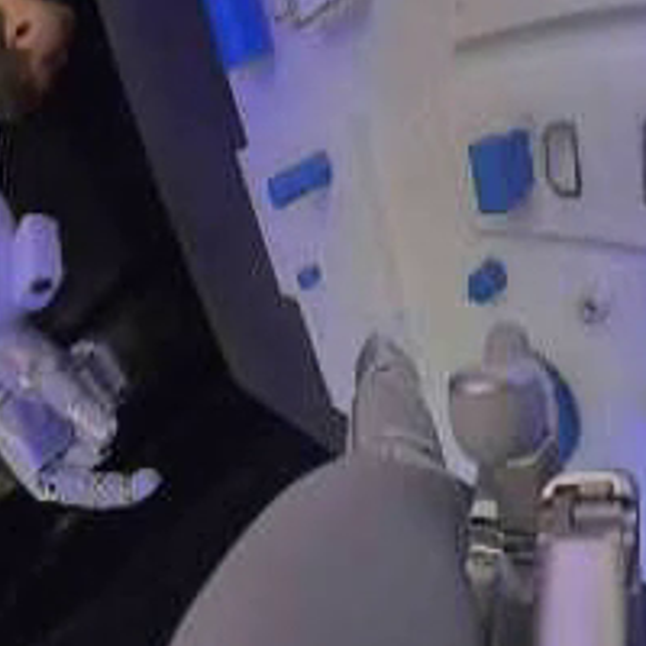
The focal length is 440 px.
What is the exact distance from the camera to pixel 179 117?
411mm

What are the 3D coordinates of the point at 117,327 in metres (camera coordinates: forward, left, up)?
(0.916, 0.442, 0.006)

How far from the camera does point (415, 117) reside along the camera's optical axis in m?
0.197

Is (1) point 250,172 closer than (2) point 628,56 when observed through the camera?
No

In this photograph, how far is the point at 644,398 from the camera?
0.153 metres

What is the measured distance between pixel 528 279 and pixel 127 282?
2.932 feet

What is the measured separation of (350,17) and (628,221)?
0.492 feet

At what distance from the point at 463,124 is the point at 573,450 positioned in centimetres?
13.4

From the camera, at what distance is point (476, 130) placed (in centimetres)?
17.2

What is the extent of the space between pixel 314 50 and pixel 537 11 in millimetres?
132

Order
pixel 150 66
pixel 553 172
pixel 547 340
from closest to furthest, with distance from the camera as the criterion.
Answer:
pixel 553 172 < pixel 547 340 < pixel 150 66

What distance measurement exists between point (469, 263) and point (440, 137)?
0.051 metres

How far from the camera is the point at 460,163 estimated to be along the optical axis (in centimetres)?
18.7

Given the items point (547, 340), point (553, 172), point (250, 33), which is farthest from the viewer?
point (250, 33)

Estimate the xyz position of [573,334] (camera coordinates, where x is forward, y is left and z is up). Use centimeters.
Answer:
(17.3, -10.9, -0.1)

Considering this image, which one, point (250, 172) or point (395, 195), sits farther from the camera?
point (250, 172)

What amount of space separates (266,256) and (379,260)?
14.8cm

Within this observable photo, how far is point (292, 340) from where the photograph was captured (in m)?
0.411

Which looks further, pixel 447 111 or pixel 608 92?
pixel 447 111

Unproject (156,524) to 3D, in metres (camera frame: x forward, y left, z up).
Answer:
(1.082, 0.454, -0.404)

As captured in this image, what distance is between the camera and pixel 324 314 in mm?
333

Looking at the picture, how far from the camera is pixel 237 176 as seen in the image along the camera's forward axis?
1.205 ft

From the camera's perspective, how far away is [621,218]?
0.131 metres
